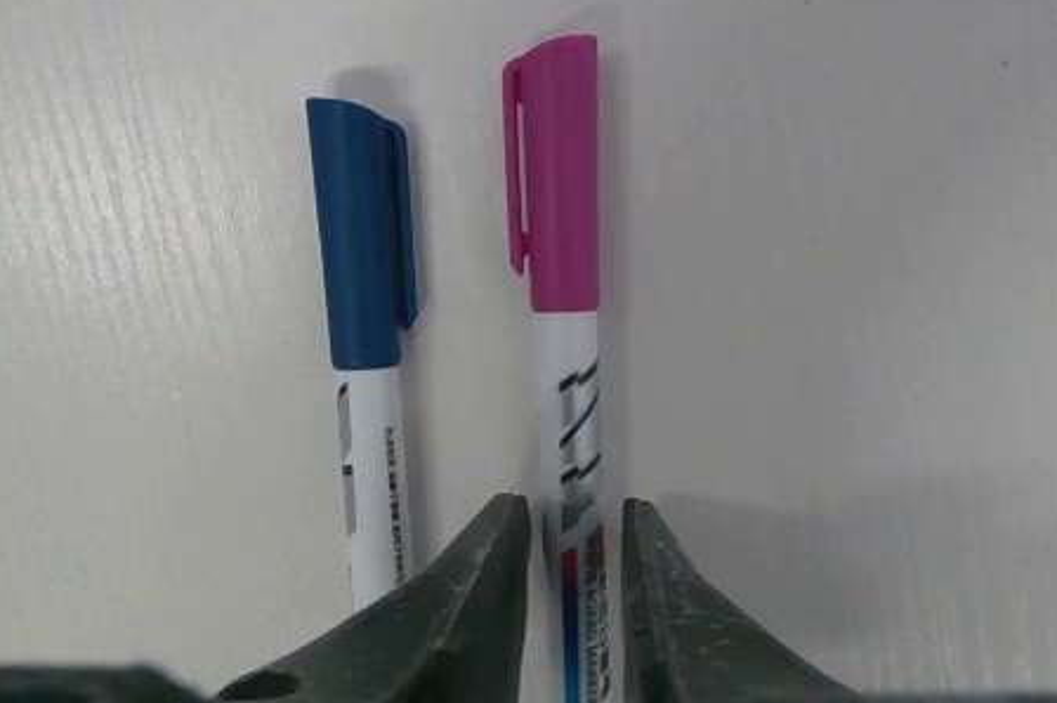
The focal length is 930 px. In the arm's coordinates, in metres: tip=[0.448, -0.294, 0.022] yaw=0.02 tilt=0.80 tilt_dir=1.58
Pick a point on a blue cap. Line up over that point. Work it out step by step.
Blue cap: at (362, 175)
Where the gripper would land: (620, 517)
Error right in the image: about -0.039 m
Error up in the image: about 0.055 m
Image right, in the arm's axes = (cos(yaw), sin(yaw)) = (cos(0.02), sin(0.02)) = (1.000, 0.020)
Image up, in the arm's axes = (-sin(yaw), cos(yaw)) = (-0.020, 1.000)
Move = error right * image right + error up * image up = -0.039 * (1.000, 0.020) + 0.055 * (-0.020, 1.000) = (-0.040, 0.054) m
New position = tip + move = (0.448, -0.294) + (-0.040, 0.054) = (0.408, -0.240) m
Distance to move = sqrt((-0.040)^2 + 0.054^2) = 0.067 m
Lined up already (within 0.02 m)? 0.067 >= 0.02, so no
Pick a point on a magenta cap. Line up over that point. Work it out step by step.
Magenta cap: at (550, 88)
Where the gripper would land: (620, 517)
Error right in the image: about -0.010 m
Error up in the image: about 0.066 m
Image right, in the arm's axes = (cos(yaw), sin(yaw)) = (cos(0.02), sin(0.02)) = (1.000, 0.020)
Image up, in the arm's axes = (-sin(yaw), cos(yaw)) = (-0.020, 1.000)
Move = error right * image right + error up * image up = -0.010 * (1.000, 0.020) + 0.066 * (-0.020, 1.000) = (-0.011, 0.066) m
New position = tip + move = (0.448, -0.294) + (-0.011, 0.066) = (0.437, -0.228) m
Distance to move = sqrt((-0.011)^2 + 0.066^2) = 0.067 m
Lined up already (within 0.02 m)? 0.067 >= 0.02, so no
